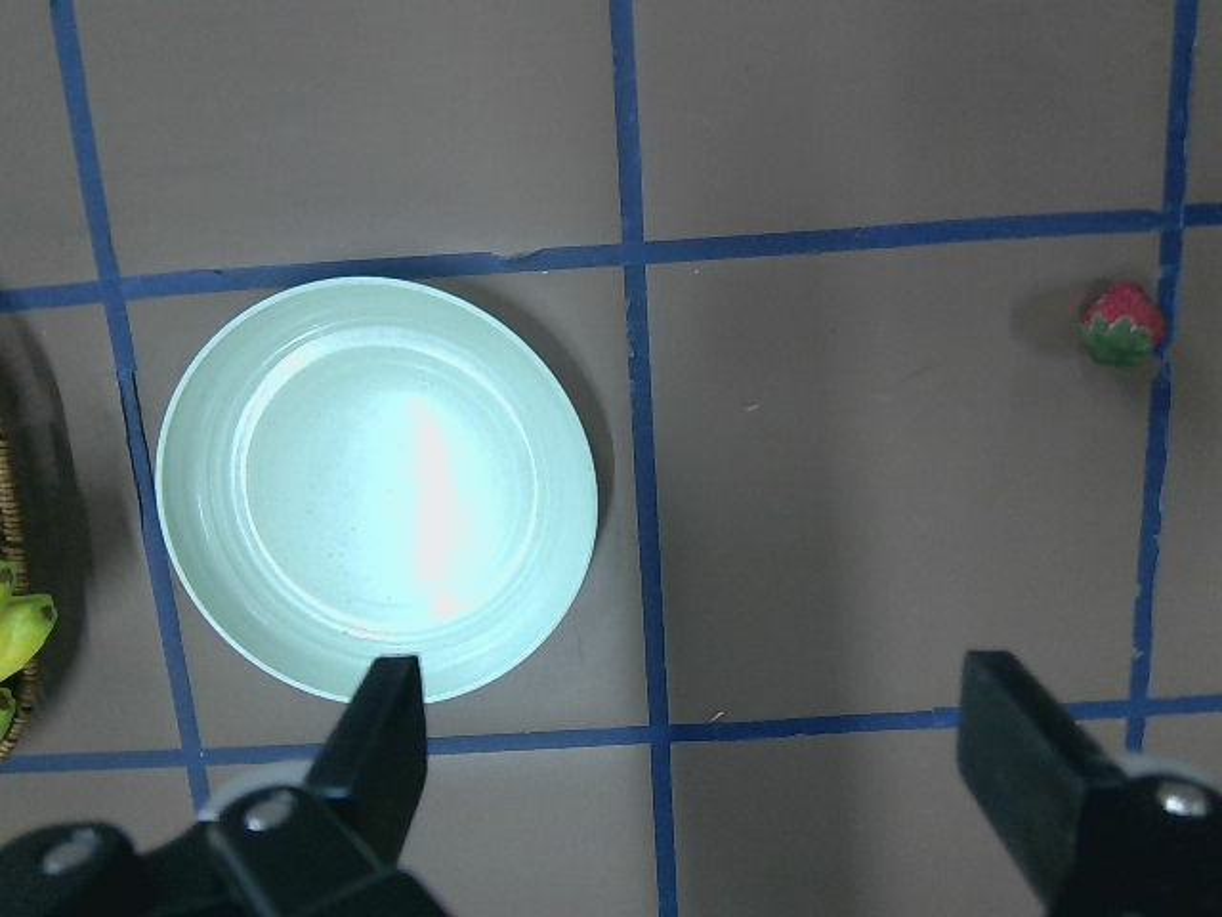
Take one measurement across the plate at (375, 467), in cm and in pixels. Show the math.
Physical size ≈ 19.7 cm
Edge pixels: (157, 484), (594, 492)
Apparent size = sqrt((594 - 157)^2 + (492 - 484)^2) = 437 px
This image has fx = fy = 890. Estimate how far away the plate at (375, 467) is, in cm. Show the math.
Distance from the camera = focal length * physical size / apparent size = 890 * 19.7 / 437 = 40.1 cm
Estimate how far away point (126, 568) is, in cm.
43.6
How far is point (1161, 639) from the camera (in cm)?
43.9
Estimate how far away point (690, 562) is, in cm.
43.2
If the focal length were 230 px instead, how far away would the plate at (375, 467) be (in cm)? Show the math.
Distance from the camera = focal length * physical size / apparent size = 230 * 19.7 / 437 = 10.4 cm
